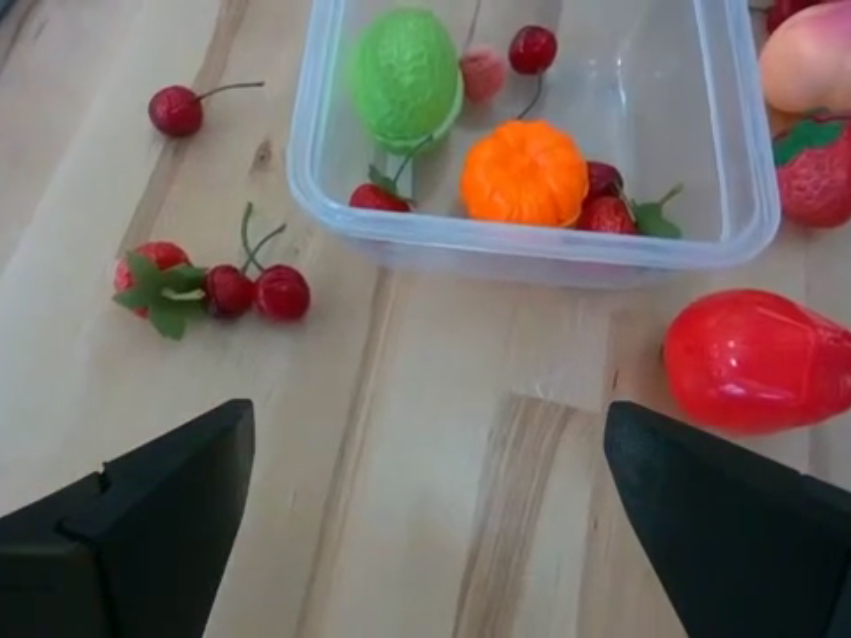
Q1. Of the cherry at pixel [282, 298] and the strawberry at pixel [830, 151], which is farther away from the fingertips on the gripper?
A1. The strawberry.

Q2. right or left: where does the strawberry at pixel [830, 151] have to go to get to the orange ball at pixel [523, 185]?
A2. Left.

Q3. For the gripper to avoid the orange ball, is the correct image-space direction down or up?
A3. Down.

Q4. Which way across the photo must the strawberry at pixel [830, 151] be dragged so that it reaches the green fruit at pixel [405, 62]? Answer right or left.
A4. Left.

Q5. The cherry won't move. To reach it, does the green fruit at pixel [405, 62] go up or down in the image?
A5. Down.

